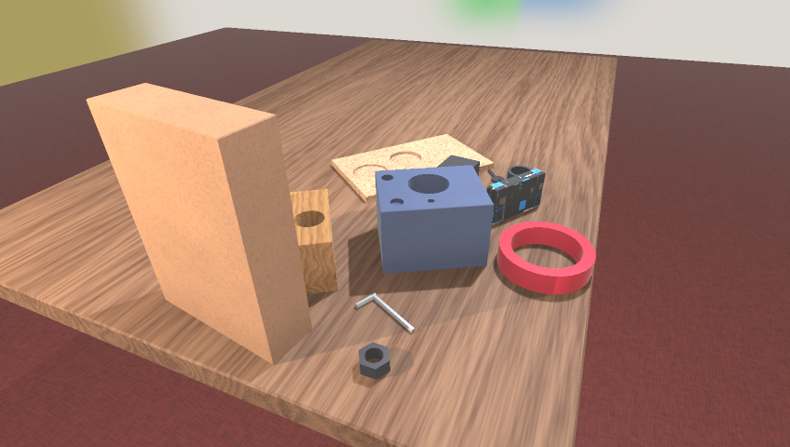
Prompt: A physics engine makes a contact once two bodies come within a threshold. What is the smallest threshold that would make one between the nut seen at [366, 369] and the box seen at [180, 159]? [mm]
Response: 60

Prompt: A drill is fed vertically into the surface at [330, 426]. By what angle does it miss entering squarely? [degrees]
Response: 90

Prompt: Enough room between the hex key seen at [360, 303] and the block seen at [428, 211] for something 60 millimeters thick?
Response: No

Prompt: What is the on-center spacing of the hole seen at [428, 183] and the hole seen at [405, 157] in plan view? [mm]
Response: 218

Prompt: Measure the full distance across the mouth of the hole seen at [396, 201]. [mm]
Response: 14

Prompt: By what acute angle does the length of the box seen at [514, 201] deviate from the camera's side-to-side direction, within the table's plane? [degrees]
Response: 32

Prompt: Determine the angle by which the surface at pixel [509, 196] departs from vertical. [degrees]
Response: 0

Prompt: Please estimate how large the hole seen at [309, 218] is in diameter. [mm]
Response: 32

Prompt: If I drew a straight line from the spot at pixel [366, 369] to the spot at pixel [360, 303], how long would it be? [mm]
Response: 86

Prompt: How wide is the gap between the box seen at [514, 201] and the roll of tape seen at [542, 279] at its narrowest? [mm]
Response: 40

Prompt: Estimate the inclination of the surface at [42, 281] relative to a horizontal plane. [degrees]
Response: 0

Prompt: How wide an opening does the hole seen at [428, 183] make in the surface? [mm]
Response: 46

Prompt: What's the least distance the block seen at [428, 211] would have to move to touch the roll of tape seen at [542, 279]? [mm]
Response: 12

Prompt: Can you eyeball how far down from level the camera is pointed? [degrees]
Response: 33

